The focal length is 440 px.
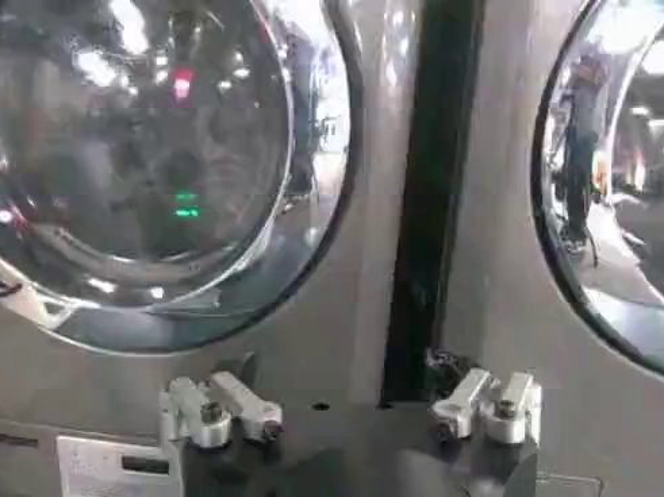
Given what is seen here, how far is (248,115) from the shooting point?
555 mm

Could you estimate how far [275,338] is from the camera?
634mm

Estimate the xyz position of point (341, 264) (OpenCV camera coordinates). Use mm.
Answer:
(12, 21, 606)

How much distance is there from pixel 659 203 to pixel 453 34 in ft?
1.184

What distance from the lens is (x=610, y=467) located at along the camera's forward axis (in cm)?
66.9

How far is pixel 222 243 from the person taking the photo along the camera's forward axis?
59.8cm

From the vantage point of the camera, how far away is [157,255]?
1.984 feet

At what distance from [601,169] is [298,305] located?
435 mm

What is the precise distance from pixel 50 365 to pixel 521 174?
72.9cm

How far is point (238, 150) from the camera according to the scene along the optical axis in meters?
0.566

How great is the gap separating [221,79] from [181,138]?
91 millimetres

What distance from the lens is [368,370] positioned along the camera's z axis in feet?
2.213

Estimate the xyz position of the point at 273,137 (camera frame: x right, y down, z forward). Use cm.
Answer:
(-7.2, -13.8, 54.6)

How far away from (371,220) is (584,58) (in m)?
0.324

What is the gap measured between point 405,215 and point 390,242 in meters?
0.060

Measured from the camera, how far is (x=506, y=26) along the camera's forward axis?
54.4 centimetres

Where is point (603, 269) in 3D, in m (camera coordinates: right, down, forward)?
(0.370, 0.029, 0.603)

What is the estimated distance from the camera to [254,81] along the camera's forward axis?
0.538 meters
